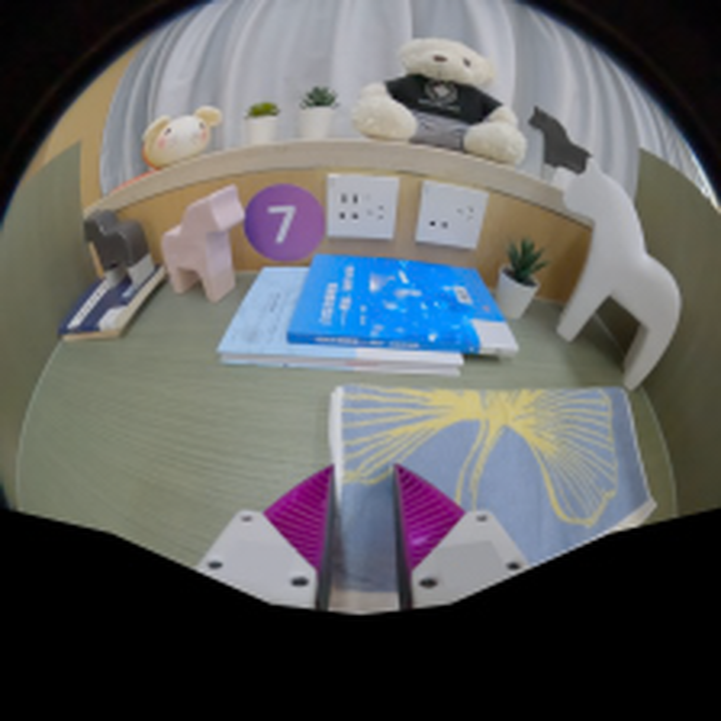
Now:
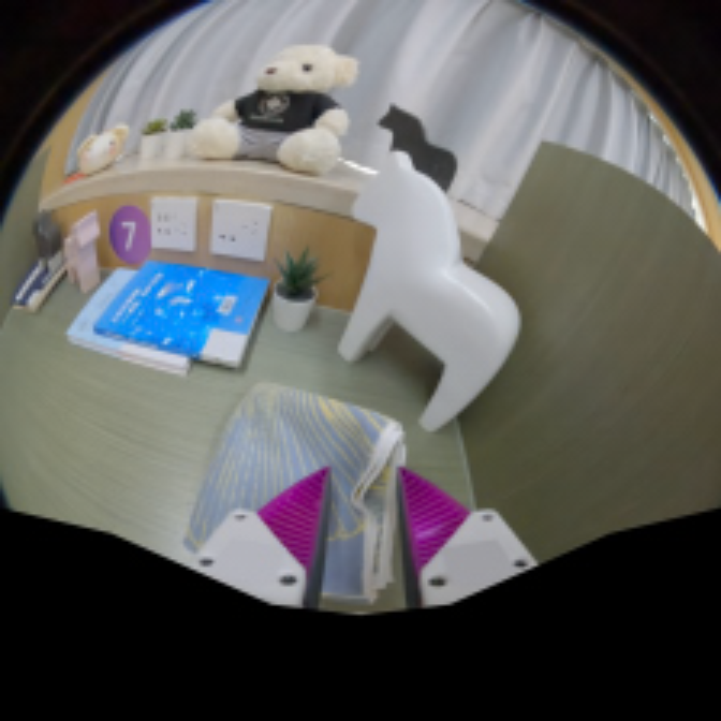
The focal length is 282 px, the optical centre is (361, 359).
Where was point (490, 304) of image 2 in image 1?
[669, 281]
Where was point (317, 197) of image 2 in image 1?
[523, 188]
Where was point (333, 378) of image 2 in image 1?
[568, 357]
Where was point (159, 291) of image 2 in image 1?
[368, 284]
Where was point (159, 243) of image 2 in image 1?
[340, 230]
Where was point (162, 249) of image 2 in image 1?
[344, 238]
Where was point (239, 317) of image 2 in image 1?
[485, 306]
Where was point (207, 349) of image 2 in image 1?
[484, 341]
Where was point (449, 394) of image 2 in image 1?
[649, 353]
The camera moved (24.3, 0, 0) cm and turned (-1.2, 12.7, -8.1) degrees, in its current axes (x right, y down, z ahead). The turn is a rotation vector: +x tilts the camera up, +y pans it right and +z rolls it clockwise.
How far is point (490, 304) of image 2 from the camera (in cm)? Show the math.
Match in image 1: (669, 281)
Lens distortion: too large to triangulate
Depth ≈ 23.9 cm
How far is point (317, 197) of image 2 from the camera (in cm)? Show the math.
Match in image 1: (523, 188)
Lens distortion: too large to triangulate
Depth ≈ 32.1 cm
